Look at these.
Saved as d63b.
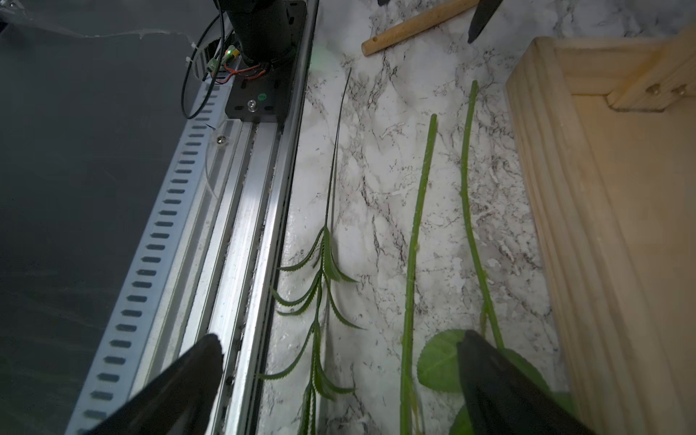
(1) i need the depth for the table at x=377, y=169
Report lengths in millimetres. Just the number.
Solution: 247
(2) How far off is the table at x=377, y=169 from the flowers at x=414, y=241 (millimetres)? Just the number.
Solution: 78
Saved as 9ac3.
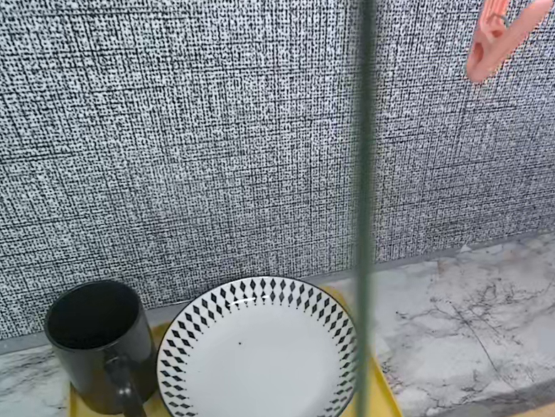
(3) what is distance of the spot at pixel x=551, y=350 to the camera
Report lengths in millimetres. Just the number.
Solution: 502
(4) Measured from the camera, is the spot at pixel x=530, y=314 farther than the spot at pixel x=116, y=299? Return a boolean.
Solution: True
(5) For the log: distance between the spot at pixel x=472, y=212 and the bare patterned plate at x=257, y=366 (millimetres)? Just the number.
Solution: 362
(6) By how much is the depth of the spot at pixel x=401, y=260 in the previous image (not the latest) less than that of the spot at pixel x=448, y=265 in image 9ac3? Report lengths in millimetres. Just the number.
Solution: 401
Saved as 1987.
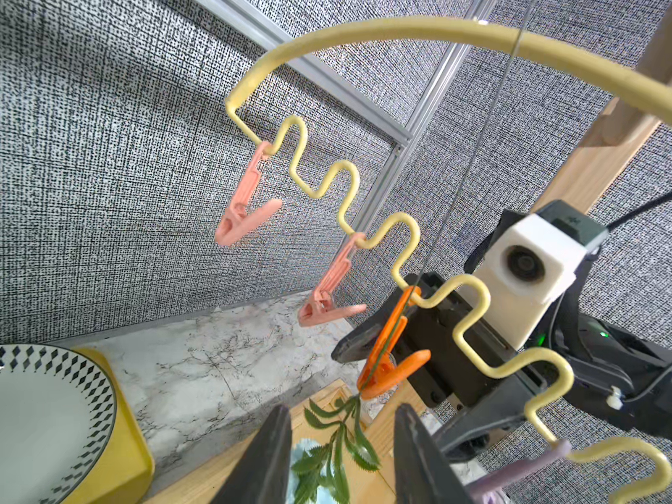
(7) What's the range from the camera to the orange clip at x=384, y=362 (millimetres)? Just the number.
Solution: 168
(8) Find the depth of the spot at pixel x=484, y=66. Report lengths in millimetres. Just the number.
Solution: 634
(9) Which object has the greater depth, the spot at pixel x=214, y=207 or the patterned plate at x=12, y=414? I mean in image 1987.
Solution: spot at pixel x=214, y=207
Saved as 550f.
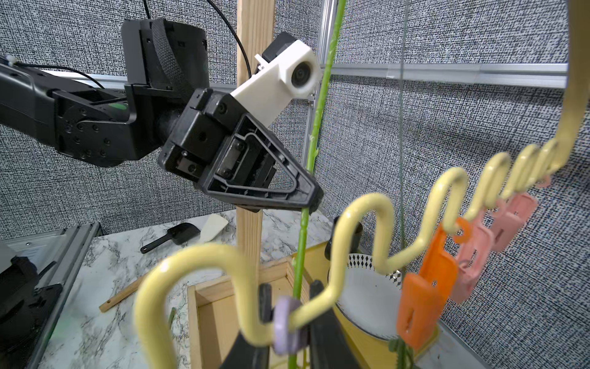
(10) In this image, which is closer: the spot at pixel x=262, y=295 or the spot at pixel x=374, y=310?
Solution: spot at pixel x=262, y=295
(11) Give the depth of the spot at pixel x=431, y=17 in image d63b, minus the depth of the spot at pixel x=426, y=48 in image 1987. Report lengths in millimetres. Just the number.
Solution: -295
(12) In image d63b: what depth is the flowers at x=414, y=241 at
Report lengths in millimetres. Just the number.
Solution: 211
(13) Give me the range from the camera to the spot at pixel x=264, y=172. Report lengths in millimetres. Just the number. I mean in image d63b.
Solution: 255
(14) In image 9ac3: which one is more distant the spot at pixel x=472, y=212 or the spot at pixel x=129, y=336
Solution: spot at pixel x=472, y=212
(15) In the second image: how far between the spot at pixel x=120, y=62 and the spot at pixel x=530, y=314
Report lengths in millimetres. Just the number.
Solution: 515
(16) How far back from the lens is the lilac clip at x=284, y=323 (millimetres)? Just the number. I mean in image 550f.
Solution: 70
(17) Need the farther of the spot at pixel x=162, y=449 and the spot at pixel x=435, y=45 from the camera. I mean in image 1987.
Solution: spot at pixel x=435, y=45
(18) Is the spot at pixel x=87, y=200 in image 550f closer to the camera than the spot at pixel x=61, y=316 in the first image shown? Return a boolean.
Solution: False
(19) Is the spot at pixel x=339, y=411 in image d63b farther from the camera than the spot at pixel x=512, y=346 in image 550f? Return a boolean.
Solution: False
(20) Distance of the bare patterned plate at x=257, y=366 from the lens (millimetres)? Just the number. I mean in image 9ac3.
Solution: 491
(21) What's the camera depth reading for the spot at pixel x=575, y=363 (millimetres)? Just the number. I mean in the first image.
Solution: 163
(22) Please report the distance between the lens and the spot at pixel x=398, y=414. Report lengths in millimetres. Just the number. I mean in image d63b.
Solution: 169
